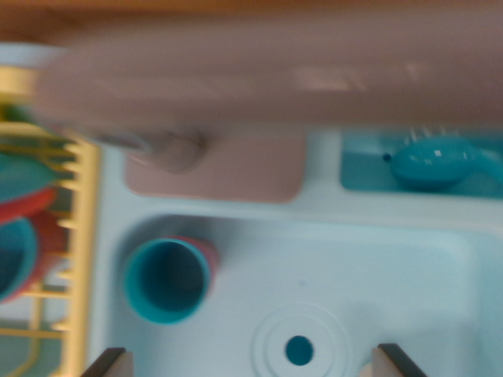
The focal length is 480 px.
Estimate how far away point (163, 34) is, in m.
0.07
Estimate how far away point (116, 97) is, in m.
0.07
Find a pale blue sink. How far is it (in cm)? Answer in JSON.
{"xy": [393, 267], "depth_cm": 29.5}
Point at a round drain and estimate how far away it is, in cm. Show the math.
Location: (298, 349)
Edge pixels: (285, 350), (313, 350)
Apparent size = 313 - 285 = 28 px
Physical size ≈ 1.7 cm
Distance = focal length * physical size / apparent size = 480 * 1.7 / 28 = 29.1 cm
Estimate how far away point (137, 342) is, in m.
0.28
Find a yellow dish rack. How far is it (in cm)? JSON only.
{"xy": [78, 235], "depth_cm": 23.3}
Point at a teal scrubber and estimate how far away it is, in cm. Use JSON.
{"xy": [432, 160], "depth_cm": 23.8}
